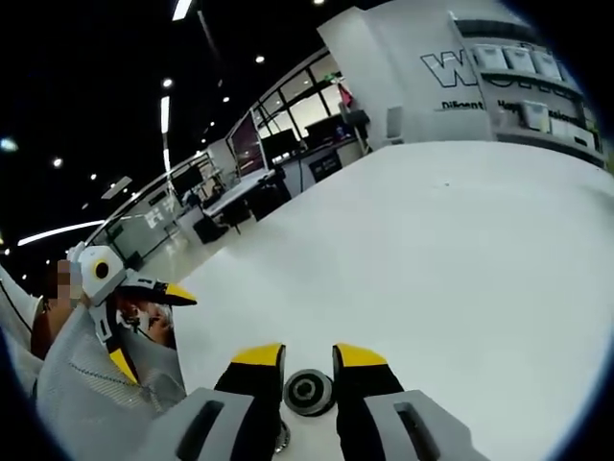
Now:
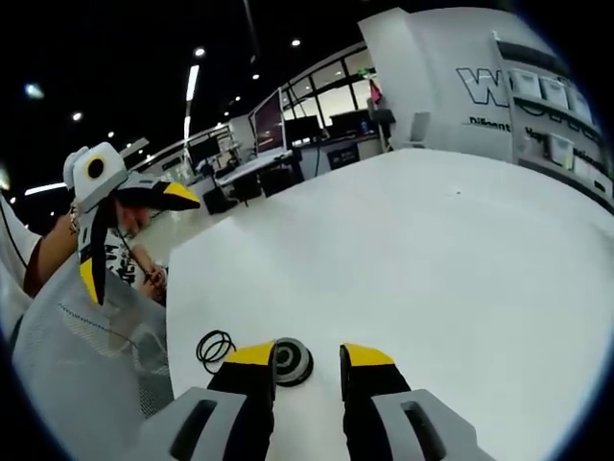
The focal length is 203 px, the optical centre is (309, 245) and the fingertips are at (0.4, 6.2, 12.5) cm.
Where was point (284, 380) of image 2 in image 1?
[307, 412]
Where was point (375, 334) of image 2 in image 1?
[379, 345]
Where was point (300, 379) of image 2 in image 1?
[323, 410]
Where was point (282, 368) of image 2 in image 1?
[305, 401]
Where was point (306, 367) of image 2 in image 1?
[329, 399]
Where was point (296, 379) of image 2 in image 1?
[319, 411]
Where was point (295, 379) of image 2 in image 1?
[318, 411]
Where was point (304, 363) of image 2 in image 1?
[327, 395]
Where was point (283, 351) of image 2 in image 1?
[305, 383]
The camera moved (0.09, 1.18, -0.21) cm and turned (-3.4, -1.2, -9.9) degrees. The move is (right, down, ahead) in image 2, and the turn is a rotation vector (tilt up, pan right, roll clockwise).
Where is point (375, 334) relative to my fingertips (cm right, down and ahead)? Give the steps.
Same point in image 1: (379, 345)
Lens distortion: too large to triangulate
Depth by eye: about 16.1 cm
Right of the camera: about 5.8 cm
Down from the camera: about 7.9 cm
From the fingertips = (right, down, depth) - fingertips = (5.8, 7.9, 16.1) - (0.4, 6.2, 12.5) = (5.4, 1.7, 3.6) cm
Would the fingertips close on that exact spot? no
